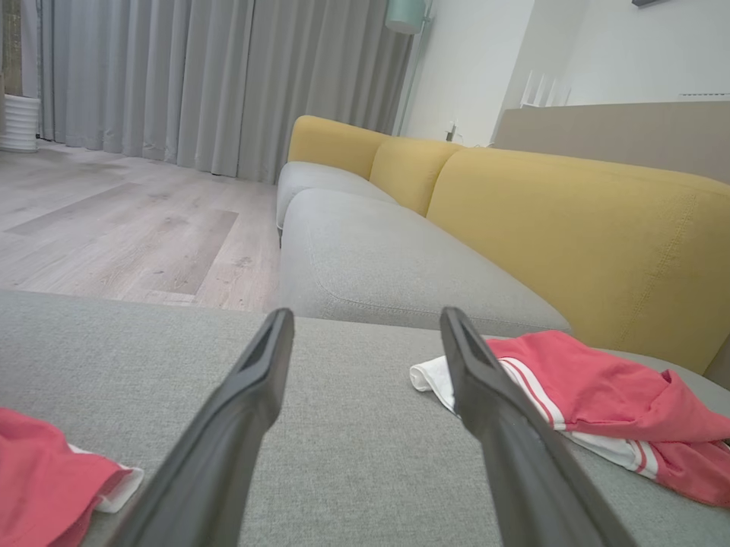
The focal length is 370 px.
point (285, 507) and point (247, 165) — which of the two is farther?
point (247, 165)

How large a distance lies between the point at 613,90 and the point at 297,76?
2.555 metres

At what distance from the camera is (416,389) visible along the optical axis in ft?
1.046

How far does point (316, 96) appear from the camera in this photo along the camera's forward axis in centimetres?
334.9

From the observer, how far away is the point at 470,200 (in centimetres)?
135.2

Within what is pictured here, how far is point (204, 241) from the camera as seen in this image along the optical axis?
5.388ft

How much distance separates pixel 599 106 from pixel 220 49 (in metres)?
2.974

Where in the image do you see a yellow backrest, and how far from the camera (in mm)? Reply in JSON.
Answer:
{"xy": [599, 228], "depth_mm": 795}

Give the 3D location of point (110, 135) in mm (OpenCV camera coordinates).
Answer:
(-2149, -1169, 3119)

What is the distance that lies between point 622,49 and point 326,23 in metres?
2.471

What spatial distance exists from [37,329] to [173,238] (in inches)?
56.76

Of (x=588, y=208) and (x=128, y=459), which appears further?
(x=588, y=208)

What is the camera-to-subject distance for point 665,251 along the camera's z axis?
0.668 m

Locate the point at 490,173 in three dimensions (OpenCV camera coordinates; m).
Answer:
(0.424, -0.337, 1.265)

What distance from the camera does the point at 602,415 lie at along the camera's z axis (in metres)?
0.288

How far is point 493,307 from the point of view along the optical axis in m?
0.692

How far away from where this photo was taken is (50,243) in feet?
4.181

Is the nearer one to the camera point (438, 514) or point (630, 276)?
point (438, 514)
